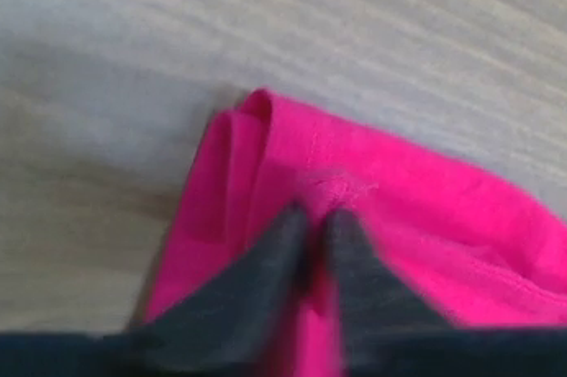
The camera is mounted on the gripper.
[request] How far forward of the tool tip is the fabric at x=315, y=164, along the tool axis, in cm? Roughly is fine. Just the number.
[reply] 4
